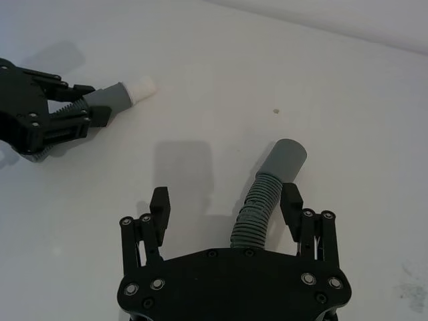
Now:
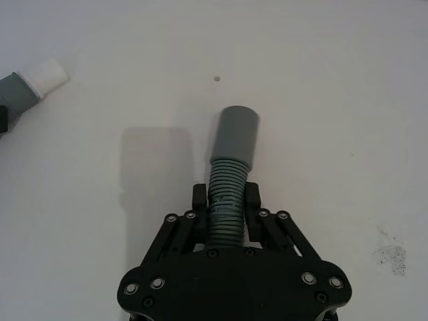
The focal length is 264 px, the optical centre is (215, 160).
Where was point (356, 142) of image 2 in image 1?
[393, 186]
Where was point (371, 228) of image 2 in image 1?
[395, 264]
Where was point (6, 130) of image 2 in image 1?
[105, 125]
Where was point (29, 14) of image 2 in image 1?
[132, 37]
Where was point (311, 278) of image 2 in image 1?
on the gripper
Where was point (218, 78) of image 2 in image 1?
[277, 111]
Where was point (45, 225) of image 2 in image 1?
[123, 204]
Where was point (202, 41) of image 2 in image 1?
[268, 78]
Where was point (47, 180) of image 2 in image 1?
[129, 170]
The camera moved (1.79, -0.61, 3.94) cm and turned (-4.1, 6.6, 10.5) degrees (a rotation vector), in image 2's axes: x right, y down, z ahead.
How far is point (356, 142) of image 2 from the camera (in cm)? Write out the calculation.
In image 1: (393, 186)
Lens distortion: small
Corrected for the turn = (393, 186) rotated by (4.1, -6.6, -10.5) degrees = (352, 138)
Parallax in x = 352 - 356 = -4 px, too small to triangulate
Depth ≈ 20.7 cm
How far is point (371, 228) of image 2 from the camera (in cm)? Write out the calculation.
In image 1: (395, 264)
Lens distortion: small
Corrected for the turn = (395, 264) rotated by (4.1, -6.6, -10.5) degrees = (363, 208)
Parallax in y = 208 - 228 = -20 px
Pixels from centre = 208 - 160 = 48 px
Depth = (focal length × move down - pixels from centre × move ahead) / parallax = (264 × (-0.61) - 48 × 3.94) / (-20) = (-161.04 - 189.12) / (-20) = -350.16 / (-20) = 17.5 cm
